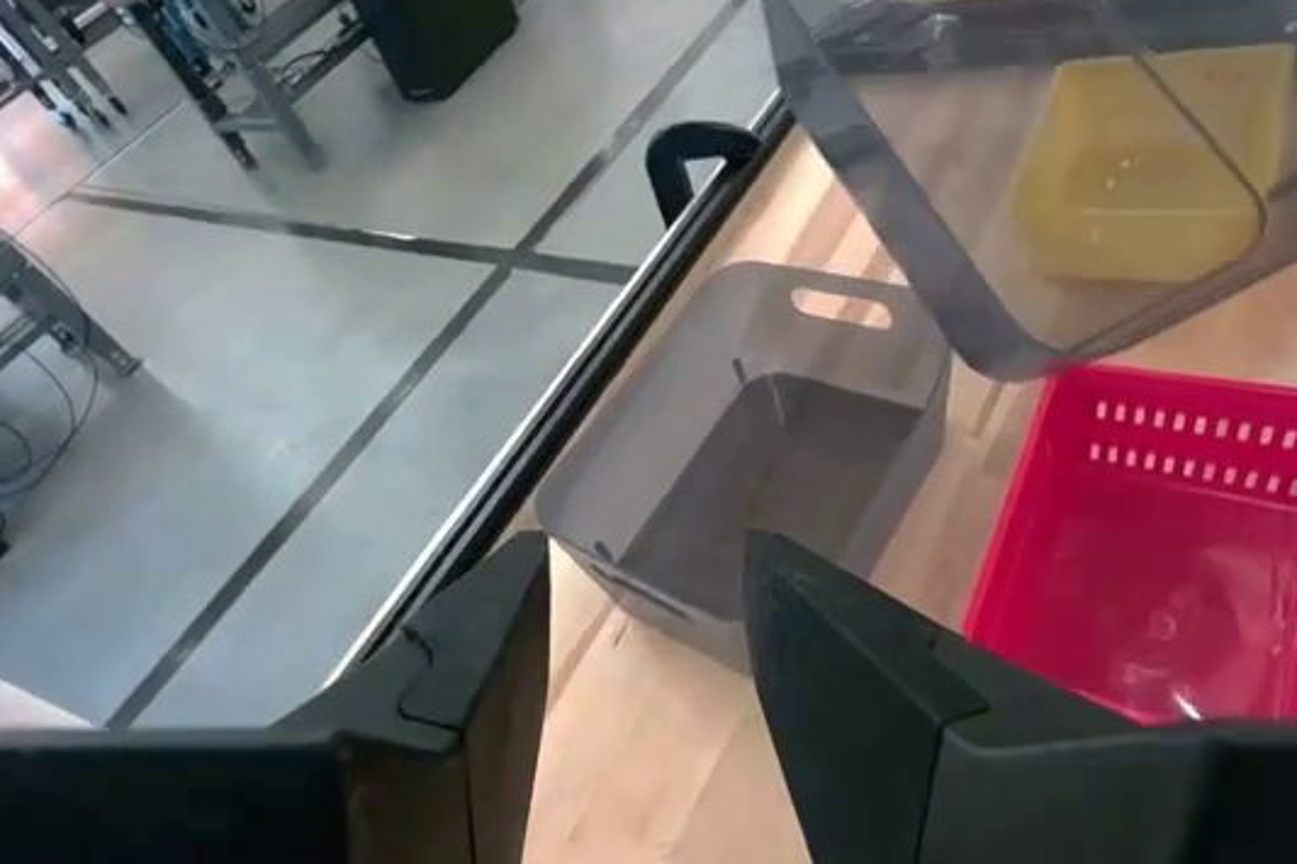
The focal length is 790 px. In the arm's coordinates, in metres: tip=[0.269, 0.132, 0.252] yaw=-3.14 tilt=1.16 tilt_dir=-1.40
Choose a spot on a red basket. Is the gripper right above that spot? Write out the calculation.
Red basket: at (1169, 582)
Spot straight below the gripper: below the image
Error right in the image: about 0.153 m
Error up in the image: about 0.123 m
Image right, in the arm's axes = (cos(yaw), sin(yaw)) = (cos(-3.14), sin(-3.14)) = (-1.000, -0.002)
Image up, in the arm's axes = (-sin(yaw), cos(yaw)) = (0.002, -1.000)
Move = error right * image right + error up * image up = 0.153 * (-1.000, -0.002) + 0.123 * (0.002, -1.000) = (-0.153, -0.123) m
Goal = tip + move = (0.269, 0.132) + (-0.153, -0.123) = (0.116, 0.009) m
Distance to move = sqrt((-0.153)^2 + (-0.123)^2) = 0.196 m
Lined up (within 0.02 m)? 0.196 >= 0.02, so no
